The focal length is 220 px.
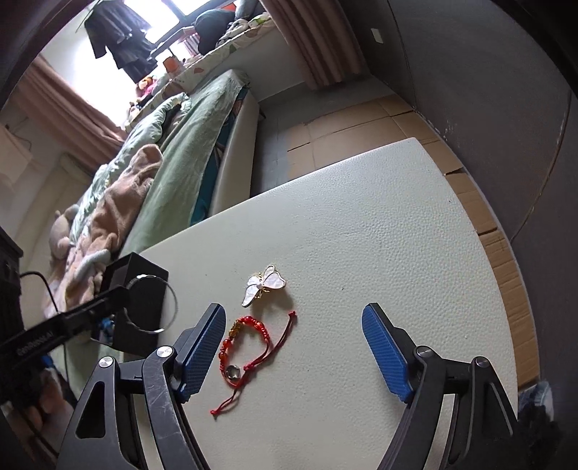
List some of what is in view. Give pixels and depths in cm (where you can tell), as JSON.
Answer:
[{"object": "thin silver hoop", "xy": [152, 304]}, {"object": "red cord bracelet", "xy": [253, 344]}, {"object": "white butterfly brooch", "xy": [266, 286], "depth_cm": 17.4}]

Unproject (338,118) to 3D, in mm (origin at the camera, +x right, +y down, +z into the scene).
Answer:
(244, -690, 1016)

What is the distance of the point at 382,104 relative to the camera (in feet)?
3.029

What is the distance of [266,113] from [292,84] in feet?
0.998

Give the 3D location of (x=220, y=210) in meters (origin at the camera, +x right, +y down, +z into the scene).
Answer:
(-0.211, -0.113, 0.630)

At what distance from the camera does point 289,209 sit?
0.682 ft

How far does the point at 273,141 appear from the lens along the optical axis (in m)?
1.167

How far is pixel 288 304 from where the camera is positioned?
0.163 metres

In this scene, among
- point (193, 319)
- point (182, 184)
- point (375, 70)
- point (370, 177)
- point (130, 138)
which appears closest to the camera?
point (370, 177)

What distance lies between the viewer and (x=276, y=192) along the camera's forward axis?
229mm

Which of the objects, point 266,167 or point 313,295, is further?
point 266,167

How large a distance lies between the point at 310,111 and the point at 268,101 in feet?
1.422

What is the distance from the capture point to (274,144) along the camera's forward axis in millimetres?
1151

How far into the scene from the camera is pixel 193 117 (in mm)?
684

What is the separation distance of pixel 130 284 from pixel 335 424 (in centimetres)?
24.0

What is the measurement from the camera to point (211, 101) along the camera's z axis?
2.459 feet

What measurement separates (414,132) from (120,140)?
2.161 metres

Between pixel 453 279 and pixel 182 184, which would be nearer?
pixel 453 279
